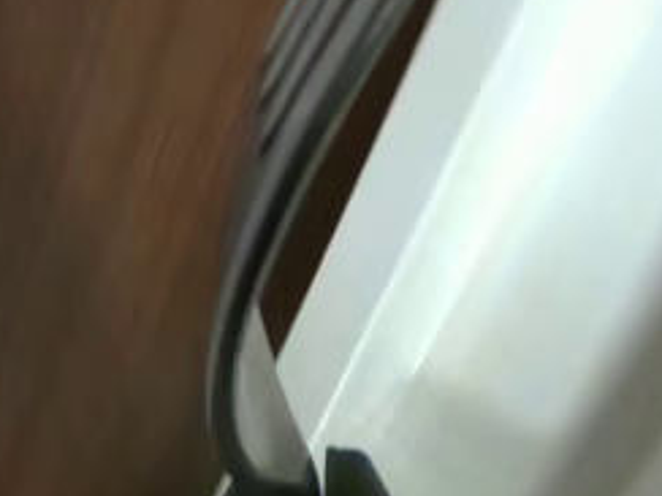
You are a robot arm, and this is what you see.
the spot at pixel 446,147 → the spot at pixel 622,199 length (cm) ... 7
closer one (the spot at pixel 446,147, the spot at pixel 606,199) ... spot at pixel 446,147
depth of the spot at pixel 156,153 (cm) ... 32
